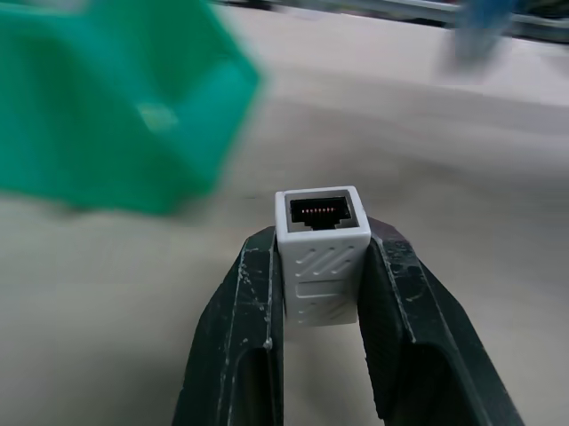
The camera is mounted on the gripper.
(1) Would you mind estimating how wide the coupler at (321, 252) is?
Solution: about 1.9cm
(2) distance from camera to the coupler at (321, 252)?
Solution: about 7.8cm
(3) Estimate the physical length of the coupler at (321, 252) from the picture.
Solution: about 3.5cm
